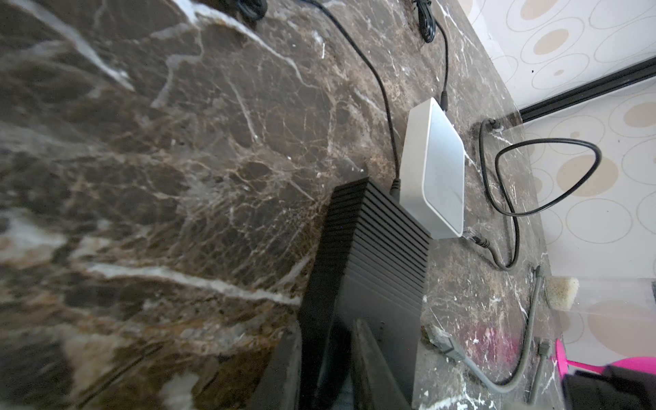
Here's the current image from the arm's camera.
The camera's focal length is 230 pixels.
Prompt: At what distance from the camera does the black lead at 376,78 appear?
Response: I'd say 19.3 centimetres.

Prompt: From the camera, how far is the white box at 440,170?
Response: About 19.0 centimetres.

Prompt: Estimate how far from the lens the surface at 320,302 is.
Response: The depth is 10.0 centimetres.

Prompt: Which is the more faraway one, the surface at 97,136 or the surface at 193,72?
Response: The surface at 193,72 is the farther one.

